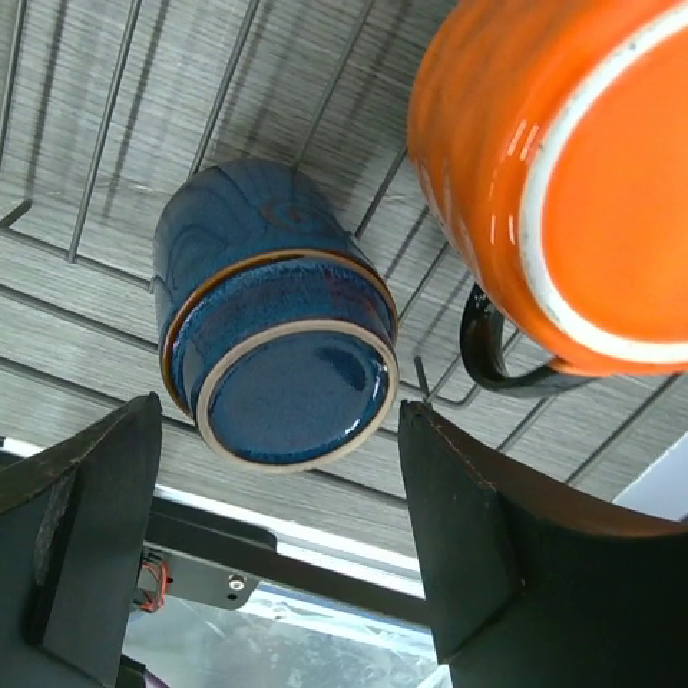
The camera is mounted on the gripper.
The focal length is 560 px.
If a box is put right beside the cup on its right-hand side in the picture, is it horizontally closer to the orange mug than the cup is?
yes
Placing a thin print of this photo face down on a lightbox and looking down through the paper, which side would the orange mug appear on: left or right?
left
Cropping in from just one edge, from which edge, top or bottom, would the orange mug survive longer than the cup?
bottom
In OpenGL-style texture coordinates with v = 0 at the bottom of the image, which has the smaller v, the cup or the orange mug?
the cup
